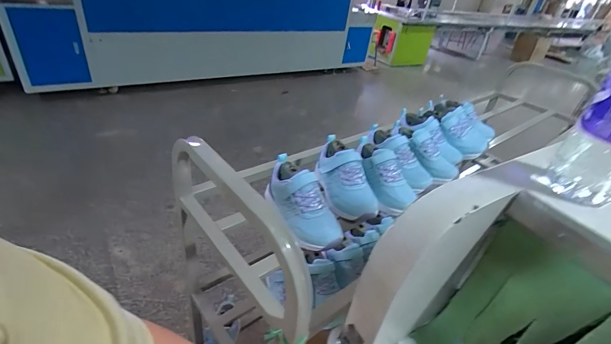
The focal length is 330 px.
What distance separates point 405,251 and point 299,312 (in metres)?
0.132

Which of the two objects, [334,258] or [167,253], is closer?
[334,258]

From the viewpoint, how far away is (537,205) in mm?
313

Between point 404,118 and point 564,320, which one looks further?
point 404,118

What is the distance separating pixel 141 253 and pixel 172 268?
0.189 metres

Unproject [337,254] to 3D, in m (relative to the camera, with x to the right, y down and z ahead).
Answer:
(0.066, 0.171, 0.675)

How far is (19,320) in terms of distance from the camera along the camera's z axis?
0.217 m

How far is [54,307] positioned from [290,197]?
0.923 feet

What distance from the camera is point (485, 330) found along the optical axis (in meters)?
0.375

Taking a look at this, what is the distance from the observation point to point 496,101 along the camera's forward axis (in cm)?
121.6

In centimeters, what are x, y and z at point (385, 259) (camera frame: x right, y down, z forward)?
(7.3, 8.0, 29.8)

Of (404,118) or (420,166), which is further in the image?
(404,118)

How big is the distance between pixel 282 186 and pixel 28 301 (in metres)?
0.297

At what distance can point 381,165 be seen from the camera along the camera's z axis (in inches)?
21.05

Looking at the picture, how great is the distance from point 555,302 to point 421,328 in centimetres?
15.1

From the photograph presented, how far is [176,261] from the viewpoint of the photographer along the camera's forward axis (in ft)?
5.604

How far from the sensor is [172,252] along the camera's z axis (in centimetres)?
174.7

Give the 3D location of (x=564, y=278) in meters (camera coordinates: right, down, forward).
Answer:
(0.245, 0.101, 0.309)

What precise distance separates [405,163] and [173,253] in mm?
1526

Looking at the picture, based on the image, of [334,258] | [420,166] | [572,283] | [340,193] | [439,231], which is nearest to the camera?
[439,231]

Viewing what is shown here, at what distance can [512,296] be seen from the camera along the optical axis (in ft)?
1.148

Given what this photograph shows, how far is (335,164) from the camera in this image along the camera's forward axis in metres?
0.530

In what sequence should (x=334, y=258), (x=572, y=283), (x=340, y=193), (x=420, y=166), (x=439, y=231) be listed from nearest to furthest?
(x=439, y=231) → (x=572, y=283) → (x=340, y=193) → (x=420, y=166) → (x=334, y=258)
